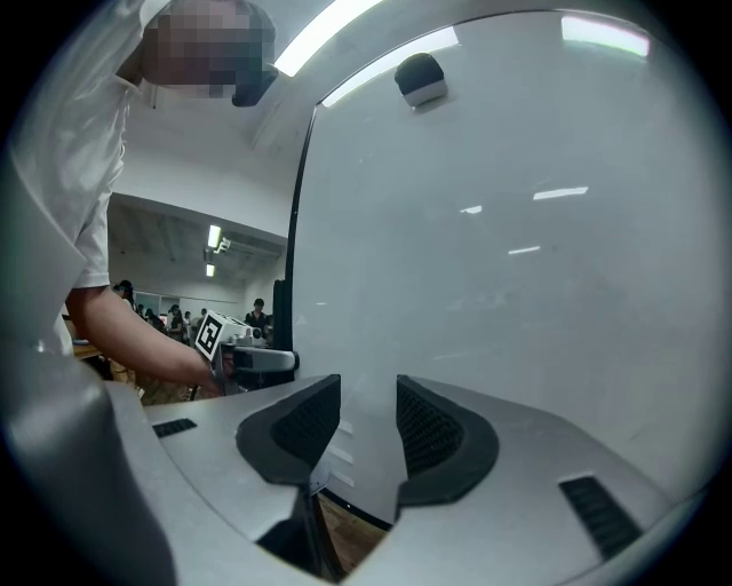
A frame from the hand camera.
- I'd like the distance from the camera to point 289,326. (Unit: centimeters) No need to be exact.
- About 22 centimeters.
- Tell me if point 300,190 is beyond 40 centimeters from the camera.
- no
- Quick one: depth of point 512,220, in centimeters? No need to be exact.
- Its depth is about 9 centimeters.
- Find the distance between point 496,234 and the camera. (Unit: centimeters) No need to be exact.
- Approximately 9 centimeters.
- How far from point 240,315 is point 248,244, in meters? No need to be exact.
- Straight line: 3.10 meters.
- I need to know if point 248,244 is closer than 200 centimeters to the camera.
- no
